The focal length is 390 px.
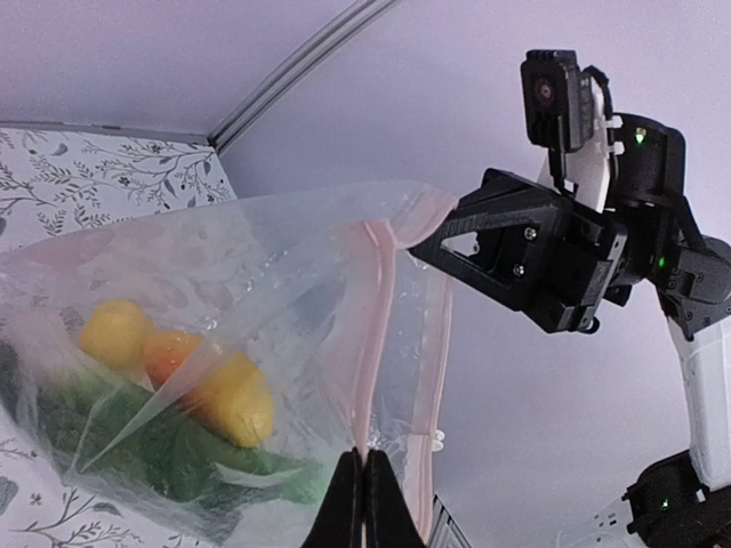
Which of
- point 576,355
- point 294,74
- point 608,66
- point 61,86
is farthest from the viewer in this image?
point 294,74

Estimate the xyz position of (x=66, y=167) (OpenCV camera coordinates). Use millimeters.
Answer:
(-331, -114, 340)

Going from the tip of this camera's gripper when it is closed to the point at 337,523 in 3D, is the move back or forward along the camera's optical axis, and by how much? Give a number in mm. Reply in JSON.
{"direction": "back", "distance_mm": 32}

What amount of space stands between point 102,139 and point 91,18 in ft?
0.538

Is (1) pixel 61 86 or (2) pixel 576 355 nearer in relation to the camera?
(1) pixel 61 86

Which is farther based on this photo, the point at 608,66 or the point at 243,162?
the point at 243,162

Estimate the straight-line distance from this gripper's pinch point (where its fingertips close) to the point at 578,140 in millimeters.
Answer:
176

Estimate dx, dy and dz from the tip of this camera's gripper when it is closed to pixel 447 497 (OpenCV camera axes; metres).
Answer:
(0.153, 0.359, 0.515)

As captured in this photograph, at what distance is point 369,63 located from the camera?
52.8 cm

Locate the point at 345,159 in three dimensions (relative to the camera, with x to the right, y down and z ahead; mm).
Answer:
(-25, -165, 570)

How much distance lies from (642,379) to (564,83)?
1.634 ft

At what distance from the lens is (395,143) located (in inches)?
21.14

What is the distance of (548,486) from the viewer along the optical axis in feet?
1.746

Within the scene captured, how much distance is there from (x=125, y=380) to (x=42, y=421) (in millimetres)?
87

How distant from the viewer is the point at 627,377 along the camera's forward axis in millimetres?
462

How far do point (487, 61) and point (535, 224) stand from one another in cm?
39.8

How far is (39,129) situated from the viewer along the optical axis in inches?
12.71

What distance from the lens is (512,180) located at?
0.203 meters

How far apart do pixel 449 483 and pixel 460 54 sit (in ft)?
2.262

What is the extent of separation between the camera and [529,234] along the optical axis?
0.187 metres

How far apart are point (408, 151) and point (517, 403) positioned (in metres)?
0.408

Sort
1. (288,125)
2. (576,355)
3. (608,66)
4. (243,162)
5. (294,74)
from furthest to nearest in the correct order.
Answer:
(243,162), (288,125), (294,74), (576,355), (608,66)

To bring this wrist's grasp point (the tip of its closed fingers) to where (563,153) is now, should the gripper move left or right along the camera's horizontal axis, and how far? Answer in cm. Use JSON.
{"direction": "right", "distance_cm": 10.2}

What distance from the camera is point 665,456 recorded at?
44.2cm

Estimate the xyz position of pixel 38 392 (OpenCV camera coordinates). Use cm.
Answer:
(-24.9, 9.5, 21.7)

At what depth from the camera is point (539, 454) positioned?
0.533 metres

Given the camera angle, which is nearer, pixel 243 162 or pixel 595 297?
pixel 595 297
